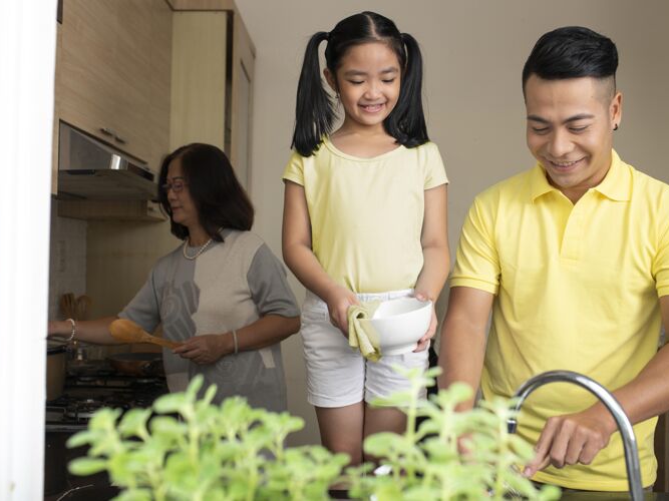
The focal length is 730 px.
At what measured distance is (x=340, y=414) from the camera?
154 centimetres

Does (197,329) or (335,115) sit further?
(197,329)

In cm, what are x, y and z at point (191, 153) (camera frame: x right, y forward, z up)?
(-44, 221, 29)

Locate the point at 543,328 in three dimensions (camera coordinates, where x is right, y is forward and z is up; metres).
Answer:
(0.40, 1.38, -0.15)

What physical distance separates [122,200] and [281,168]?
95 centimetres

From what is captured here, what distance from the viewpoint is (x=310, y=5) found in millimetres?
3731

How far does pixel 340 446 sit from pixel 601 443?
0.64 metres

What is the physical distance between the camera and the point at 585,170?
52.8 inches

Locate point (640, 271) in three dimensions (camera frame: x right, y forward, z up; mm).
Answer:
(563, 1333, -38)

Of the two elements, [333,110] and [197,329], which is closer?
[333,110]

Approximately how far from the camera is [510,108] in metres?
3.71

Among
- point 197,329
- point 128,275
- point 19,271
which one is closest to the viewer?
point 19,271

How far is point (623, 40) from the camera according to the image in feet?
12.1

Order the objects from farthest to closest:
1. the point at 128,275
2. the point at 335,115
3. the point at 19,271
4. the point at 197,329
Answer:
the point at 128,275
the point at 197,329
the point at 335,115
the point at 19,271

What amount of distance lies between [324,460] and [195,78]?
2885 mm

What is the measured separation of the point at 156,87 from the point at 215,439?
267 centimetres

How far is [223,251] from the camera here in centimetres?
214

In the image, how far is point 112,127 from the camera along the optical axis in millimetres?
2365

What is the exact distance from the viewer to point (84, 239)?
327 centimetres

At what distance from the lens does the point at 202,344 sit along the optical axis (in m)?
1.97

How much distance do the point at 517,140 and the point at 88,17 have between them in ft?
7.48

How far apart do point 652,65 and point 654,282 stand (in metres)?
2.73

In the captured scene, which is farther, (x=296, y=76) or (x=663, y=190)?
(x=296, y=76)
